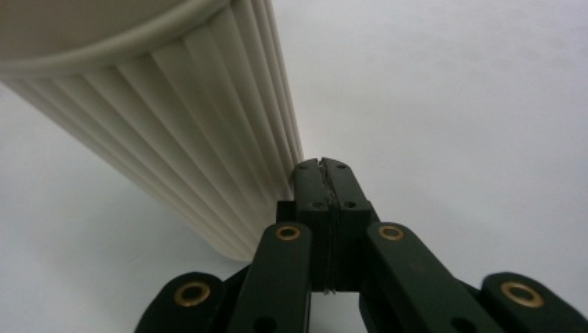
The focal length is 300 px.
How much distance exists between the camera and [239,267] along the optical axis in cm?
12.7

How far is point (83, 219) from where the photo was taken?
0.16 meters

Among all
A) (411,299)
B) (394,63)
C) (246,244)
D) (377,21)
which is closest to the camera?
(411,299)

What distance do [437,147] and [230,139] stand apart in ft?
0.40

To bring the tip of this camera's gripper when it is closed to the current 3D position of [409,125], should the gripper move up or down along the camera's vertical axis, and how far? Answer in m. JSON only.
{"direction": "up", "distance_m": 0.028}

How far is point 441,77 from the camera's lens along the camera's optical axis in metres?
0.17

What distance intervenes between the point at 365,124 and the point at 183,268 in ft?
0.38

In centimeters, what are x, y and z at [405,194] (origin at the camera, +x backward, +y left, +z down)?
(-14.2, -5.3, 1.4)

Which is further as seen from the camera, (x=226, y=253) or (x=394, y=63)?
(x=394, y=63)

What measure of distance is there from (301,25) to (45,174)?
7.50 inches

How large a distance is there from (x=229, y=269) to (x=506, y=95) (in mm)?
168

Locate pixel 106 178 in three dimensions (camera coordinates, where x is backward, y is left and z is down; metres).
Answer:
(-0.171, 0.107, 0.007)

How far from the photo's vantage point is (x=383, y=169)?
15.0 cm

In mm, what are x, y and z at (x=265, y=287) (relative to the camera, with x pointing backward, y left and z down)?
(-54, 5, 22)

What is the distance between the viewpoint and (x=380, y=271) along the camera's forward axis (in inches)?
2.48

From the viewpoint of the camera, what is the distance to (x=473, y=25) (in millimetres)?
191

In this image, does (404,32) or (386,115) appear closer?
(386,115)

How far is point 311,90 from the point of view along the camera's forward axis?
0.18m

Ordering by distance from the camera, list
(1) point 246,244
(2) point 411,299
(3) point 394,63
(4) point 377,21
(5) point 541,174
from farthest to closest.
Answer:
1. (4) point 377,21
2. (3) point 394,63
3. (5) point 541,174
4. (1) point 246,244
5. (2) point 411,299

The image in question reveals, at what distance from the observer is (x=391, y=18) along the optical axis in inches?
8.06

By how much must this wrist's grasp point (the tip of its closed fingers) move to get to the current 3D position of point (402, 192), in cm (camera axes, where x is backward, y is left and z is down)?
(-3.0, -4.3, 0.6)

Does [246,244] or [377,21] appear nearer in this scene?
[246,244]

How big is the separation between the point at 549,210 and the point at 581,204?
0.01 meters

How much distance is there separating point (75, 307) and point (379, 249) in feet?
0.48

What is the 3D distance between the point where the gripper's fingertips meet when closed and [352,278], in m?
0.04

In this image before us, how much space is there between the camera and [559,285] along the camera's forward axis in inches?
4.52

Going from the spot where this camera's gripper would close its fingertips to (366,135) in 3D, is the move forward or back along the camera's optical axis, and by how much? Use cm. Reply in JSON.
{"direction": "forward", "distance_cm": 4.9}
